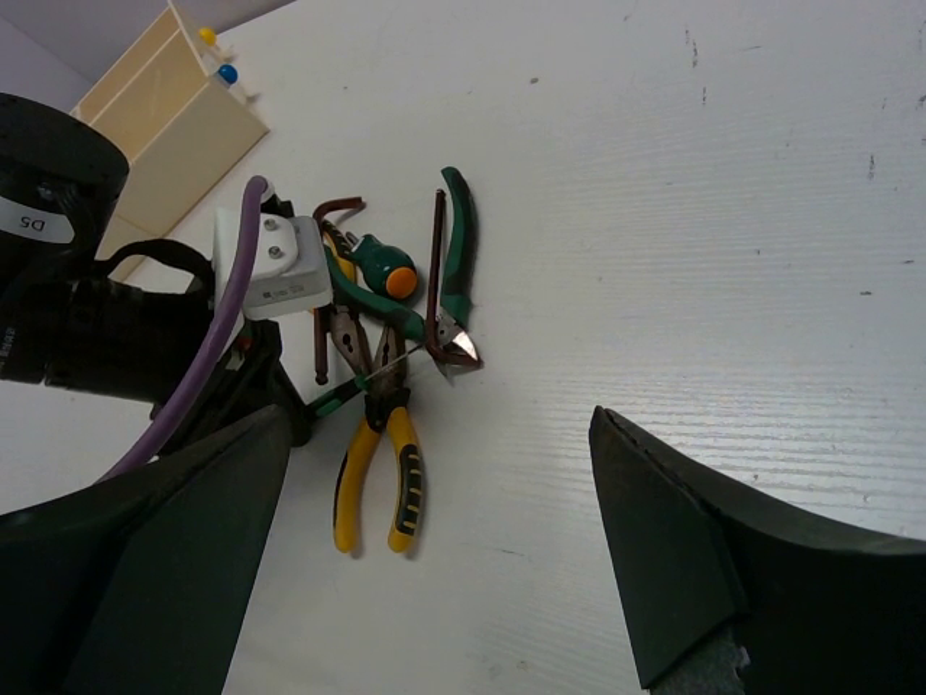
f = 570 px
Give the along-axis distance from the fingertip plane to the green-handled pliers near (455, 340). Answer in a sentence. Only counting the approach direction, the green-handled pliers near (455, 340) is forward of the fingertip plane by 14.1 cm.
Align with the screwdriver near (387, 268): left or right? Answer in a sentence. Relative to my fingers, the screwdriver near (387, 268) is on my left.
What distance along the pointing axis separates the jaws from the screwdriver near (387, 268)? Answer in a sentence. The gripper's remaining advance to be level with the screwdriver near (387, 268) is 19.4 cm.
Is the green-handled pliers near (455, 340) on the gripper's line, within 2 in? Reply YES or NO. NO
